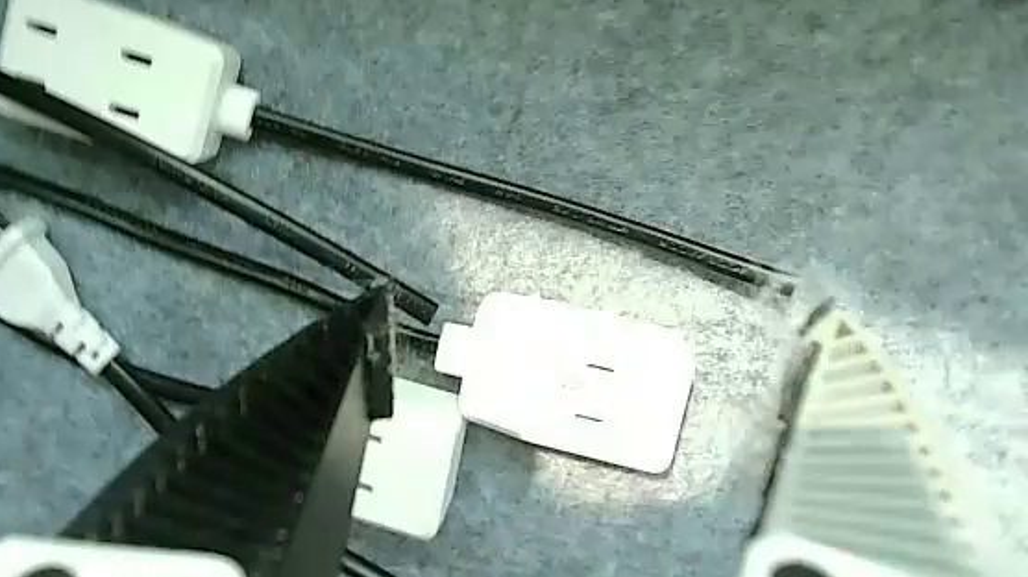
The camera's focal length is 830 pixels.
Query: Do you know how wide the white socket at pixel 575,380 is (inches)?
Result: 1.4 in
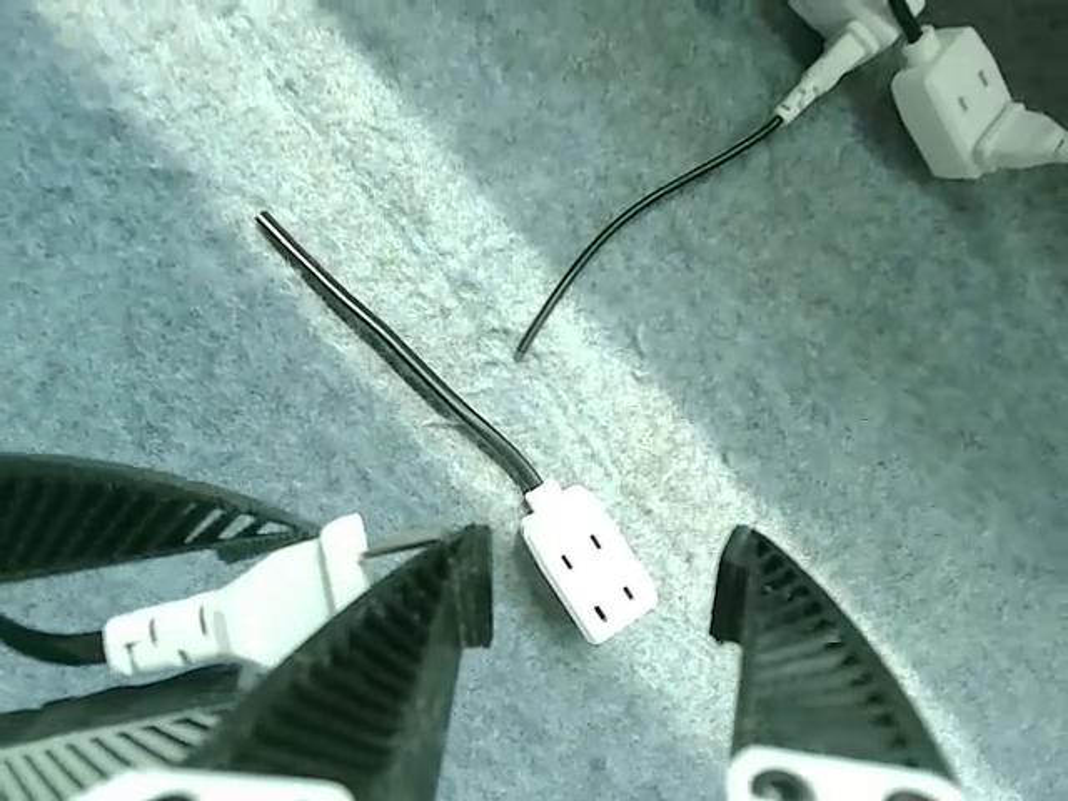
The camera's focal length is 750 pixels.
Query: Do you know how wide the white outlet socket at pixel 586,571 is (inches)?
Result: 1.2 in
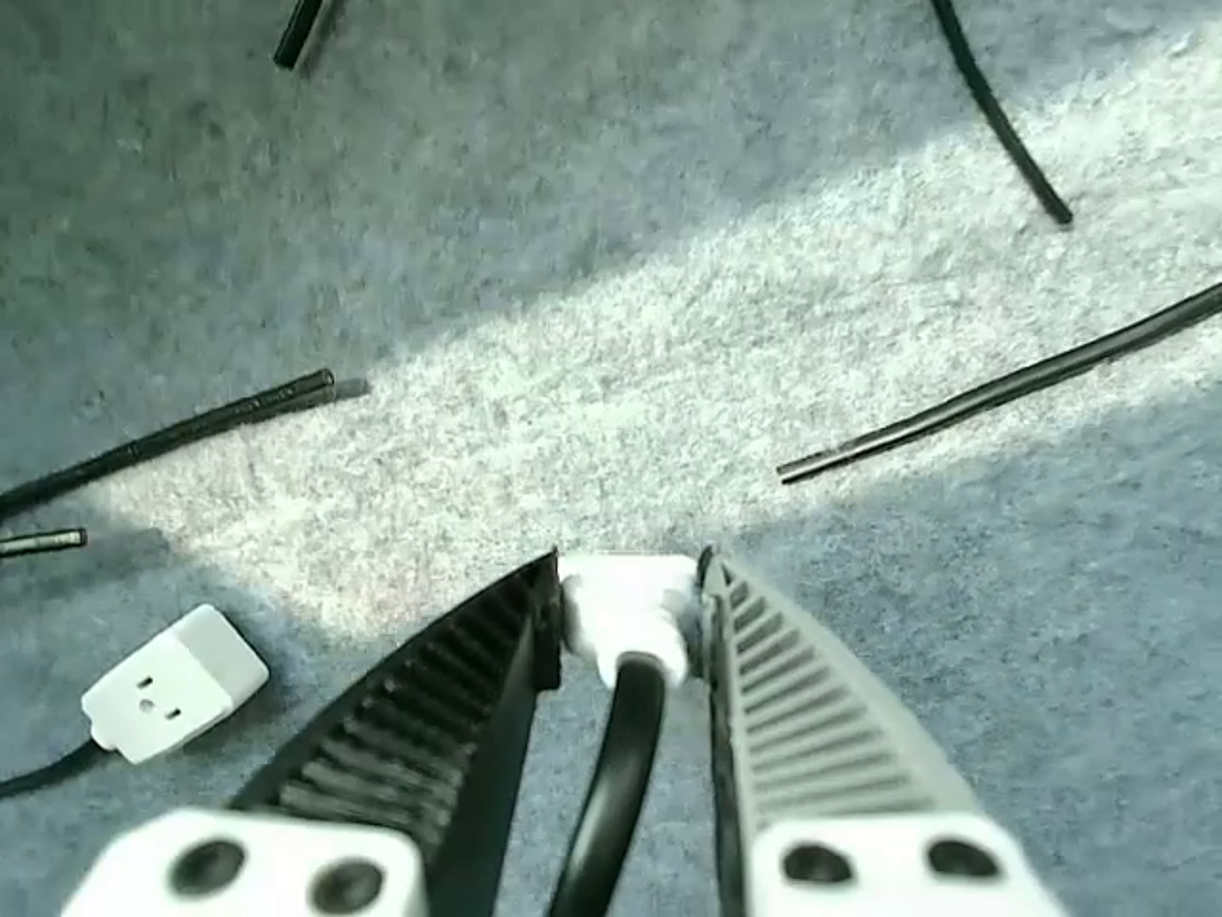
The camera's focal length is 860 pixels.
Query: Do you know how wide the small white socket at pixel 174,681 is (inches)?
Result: 1.1 in
